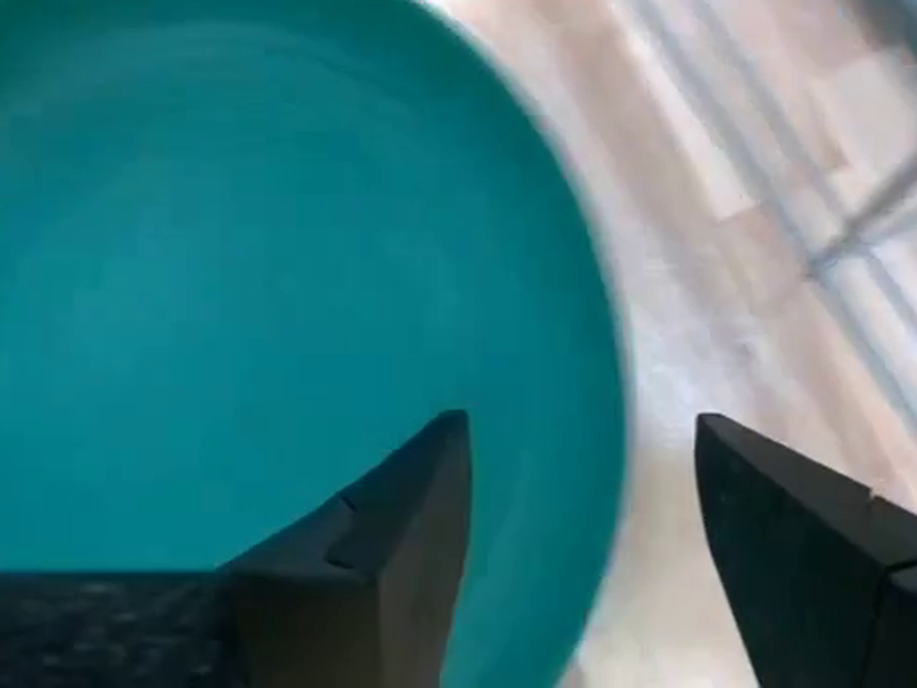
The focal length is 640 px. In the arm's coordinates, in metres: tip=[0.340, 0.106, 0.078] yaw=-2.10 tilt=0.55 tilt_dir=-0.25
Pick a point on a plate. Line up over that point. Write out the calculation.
Plate: at (223, 313)
Going straight down, the gripper lands at: (606, 443)
Offset right in the picture ≈ -0.117 m
Offset up in the picture ≈ 0.040 m
Picture right, in the arm's axes = (cos(yaw), sin(yaw)) = (cos(-2.10), sin(-2.10)) = (-0.505, -0.863)
Picture up, in the arm's axes = (-sin(yaw), cos(yaw)) = (0.863, -0.505)
Move = offset right · picture right + offset up · picture up = -0.117 · (-0.505, -0.863) + 0.040 · (0.863, -0.505) = (0.094, 0.081) m
New position = tip + move = (0.340, 0.106) + (0.094, 0.081) = (0.434, 0.187) m
Distance to move = √(0.094² + 0.081²) = 0.124 m
Lined up before the move (within 0.02 m)? 0.124 ≥ 0.02, so no
